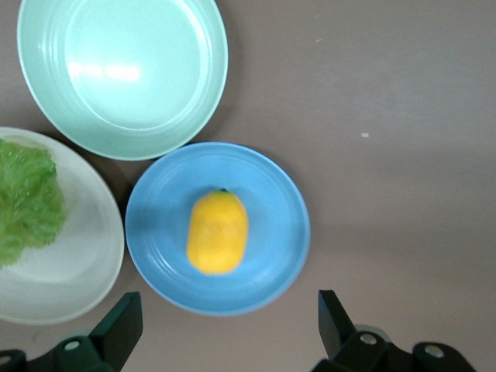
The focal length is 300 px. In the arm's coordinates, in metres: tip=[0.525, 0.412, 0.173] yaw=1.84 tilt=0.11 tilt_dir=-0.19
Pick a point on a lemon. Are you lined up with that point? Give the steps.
Lemon: at (218, 232)
Where the gripper would land: (244, 219)
Offset right in the image ≈ -0.023 m
Offset up in the image ≈ -0.008 m
Image right, in the arm's axes = (cos(yaw), sin(yaw)) = (cos(1.84), sin(1.84)) = (-0.266, 0.964)
Image up, in the arm's axes = (-sin(yaw), cos(yaw)) = (-0.964, -0.266)
Move = offset right * image right + offset up * image up = -0.023 * (-0.266, 0.964) + (-0.008) * (-0.964, -0.266) = (0.014, -0.020) m
New position = tip + move = (0.525, 0.412) + (0.014, -0.020) = (0.539, 0.392) m
Length of the move = sqrt(0.014^2 + (-0.020)^2) = 0.024 m
Lined up (within 0.02 m)? 0.024 >= 0.02, so no
